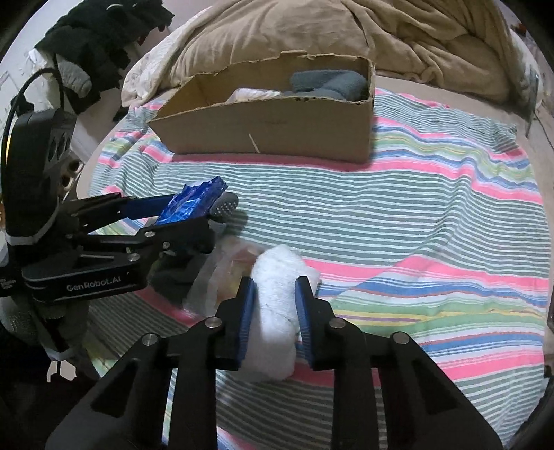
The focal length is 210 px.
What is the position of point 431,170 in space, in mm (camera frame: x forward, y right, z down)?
(144, 138, -50)

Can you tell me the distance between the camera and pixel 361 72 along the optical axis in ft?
0.598

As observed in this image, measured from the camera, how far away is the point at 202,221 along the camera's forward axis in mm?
152

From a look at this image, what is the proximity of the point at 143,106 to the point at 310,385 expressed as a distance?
54.8 cm

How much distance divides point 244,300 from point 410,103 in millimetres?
309

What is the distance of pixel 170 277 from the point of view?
0.560 feet

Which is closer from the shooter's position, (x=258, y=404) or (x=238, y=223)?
(x=258, y=404)

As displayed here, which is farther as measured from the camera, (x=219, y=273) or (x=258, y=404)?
(x=219, y=273)

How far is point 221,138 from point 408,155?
0.186 metres

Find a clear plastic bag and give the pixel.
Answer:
[229, 263]

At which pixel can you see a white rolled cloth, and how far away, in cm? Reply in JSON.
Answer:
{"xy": [277, 312], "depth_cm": 11.1}

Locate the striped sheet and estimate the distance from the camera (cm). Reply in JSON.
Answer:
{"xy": [416, 225], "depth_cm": 13.5}

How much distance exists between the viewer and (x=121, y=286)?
0.290ft

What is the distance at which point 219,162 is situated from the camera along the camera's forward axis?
0.229 metres

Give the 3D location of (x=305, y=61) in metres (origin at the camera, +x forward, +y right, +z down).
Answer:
(0.198, 0.039, -0.200)

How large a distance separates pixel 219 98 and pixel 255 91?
0.302 feet

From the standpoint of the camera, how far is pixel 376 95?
226 mm

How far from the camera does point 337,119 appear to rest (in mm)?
142

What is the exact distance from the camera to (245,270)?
15.2 centimetres

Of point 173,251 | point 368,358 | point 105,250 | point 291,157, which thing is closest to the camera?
point 368,358
